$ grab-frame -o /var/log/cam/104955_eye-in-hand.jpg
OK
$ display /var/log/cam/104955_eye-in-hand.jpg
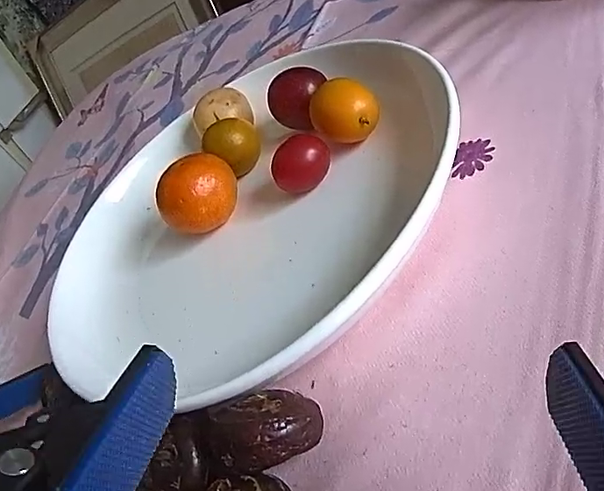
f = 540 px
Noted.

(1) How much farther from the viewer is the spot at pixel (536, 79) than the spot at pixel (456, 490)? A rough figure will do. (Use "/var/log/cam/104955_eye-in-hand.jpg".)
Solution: 101 mm
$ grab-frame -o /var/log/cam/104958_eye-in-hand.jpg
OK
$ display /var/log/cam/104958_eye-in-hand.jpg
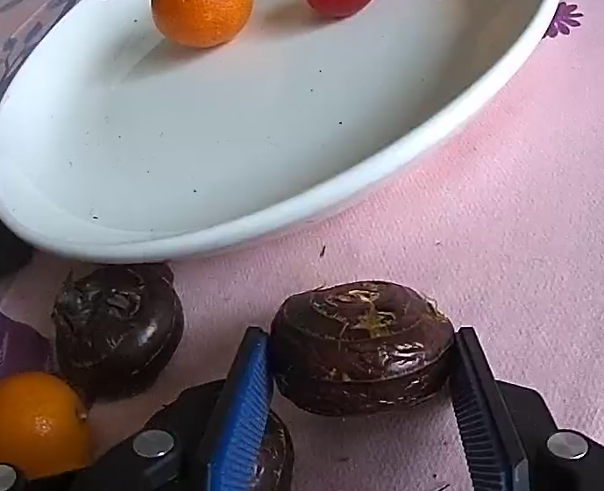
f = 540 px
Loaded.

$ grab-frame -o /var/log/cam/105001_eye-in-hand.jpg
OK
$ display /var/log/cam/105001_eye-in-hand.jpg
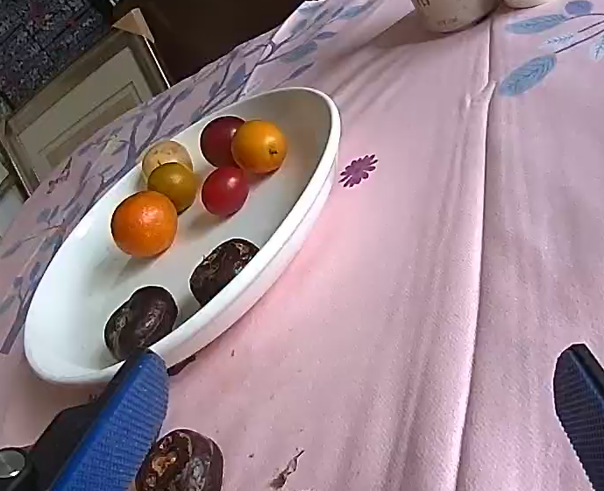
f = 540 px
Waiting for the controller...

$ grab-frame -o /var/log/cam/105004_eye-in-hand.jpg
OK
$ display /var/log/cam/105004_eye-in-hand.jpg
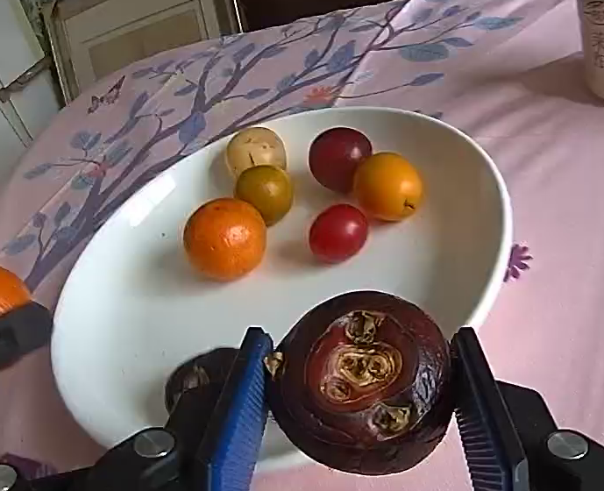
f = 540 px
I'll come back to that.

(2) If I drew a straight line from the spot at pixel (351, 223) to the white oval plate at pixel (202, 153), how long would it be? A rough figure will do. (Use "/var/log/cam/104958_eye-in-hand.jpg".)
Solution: 67 mm
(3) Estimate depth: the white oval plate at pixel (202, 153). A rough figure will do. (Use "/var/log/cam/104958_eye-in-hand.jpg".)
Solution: 197 mm
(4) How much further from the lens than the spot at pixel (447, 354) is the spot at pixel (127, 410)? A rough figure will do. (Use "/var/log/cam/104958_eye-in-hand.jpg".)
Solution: 48 mm
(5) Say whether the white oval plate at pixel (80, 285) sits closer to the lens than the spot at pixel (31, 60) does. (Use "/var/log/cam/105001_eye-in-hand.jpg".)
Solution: yes
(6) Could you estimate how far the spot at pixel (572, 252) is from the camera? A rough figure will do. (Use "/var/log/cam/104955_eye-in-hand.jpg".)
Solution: 186 mm
